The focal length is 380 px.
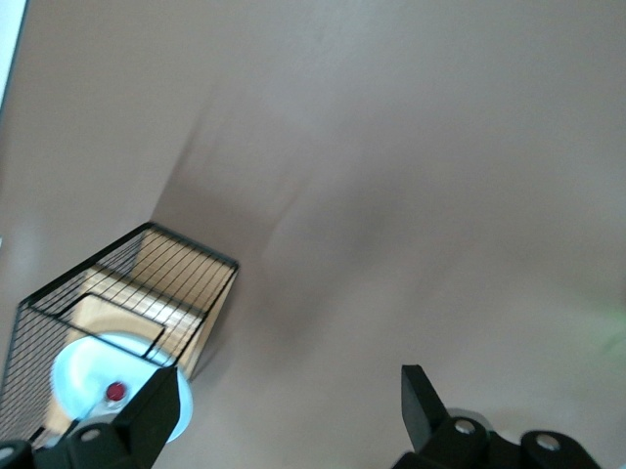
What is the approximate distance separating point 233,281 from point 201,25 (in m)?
0.369

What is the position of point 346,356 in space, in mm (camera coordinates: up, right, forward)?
(-206, 54, 648)

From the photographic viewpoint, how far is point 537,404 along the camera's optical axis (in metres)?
0.651

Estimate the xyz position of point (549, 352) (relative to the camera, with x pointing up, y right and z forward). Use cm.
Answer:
(-19.0, 38.1, 61.2)

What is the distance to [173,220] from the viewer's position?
584mm

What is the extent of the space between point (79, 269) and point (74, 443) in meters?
0.389

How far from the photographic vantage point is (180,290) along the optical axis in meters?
0.483

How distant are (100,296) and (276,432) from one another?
1.562 ft

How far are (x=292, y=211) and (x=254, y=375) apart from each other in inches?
12.69

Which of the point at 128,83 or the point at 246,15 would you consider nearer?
the point at 246,15

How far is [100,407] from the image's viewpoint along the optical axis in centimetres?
50.8

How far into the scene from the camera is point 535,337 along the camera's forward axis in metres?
0.604

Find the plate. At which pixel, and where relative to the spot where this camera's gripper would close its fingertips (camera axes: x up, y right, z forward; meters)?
[72,375], offset (-0.123, -0.306, 0.326)

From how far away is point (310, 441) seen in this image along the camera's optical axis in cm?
73.0

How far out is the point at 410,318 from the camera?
2.004ft

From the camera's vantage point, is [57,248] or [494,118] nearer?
[494,118]

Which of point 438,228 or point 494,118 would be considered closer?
point 494,118

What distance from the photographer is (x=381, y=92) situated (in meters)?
0.490
